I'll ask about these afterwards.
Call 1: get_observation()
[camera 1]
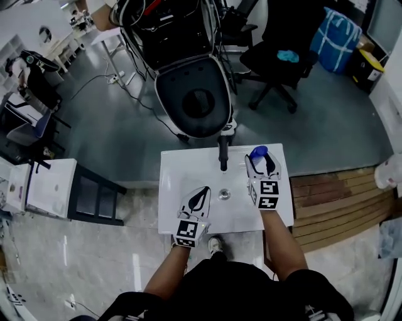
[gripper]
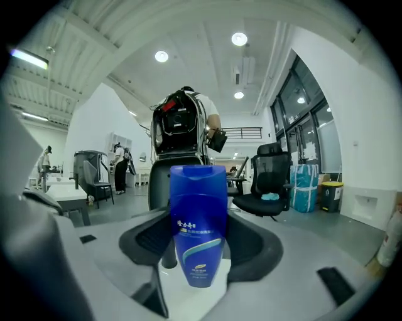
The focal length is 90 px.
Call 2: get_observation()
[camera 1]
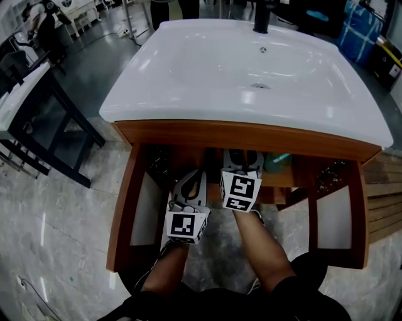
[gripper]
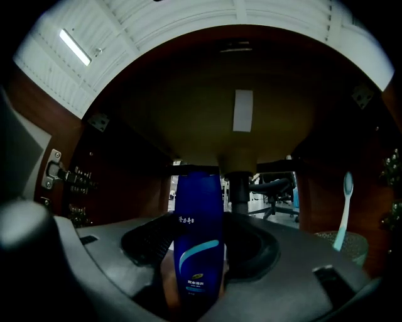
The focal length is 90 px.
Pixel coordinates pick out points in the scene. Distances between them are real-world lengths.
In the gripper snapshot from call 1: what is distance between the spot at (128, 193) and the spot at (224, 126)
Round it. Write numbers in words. five hundred ninety centimetres
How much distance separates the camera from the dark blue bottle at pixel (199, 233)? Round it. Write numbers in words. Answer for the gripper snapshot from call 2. eight centimetres
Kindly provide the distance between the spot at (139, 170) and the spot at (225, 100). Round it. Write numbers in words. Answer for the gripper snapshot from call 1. six hundred centimetres
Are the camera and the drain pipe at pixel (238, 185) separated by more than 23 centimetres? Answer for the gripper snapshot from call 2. no
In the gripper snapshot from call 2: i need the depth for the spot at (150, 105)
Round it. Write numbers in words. fourteen centimetres
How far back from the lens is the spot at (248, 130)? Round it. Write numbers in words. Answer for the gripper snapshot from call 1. five hundred twenty-nine centimetres
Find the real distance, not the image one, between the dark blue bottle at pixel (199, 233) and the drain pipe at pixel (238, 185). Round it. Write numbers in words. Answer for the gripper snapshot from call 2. eleven centimetres
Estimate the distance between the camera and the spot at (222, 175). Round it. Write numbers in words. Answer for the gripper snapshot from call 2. nineteen centimetres
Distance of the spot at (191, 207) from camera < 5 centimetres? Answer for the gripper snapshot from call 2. no
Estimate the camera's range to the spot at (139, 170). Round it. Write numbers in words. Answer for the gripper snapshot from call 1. three hundred fifty-six centimetres
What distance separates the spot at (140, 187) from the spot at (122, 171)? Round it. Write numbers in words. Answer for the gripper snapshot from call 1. one hundred twenty centimetres
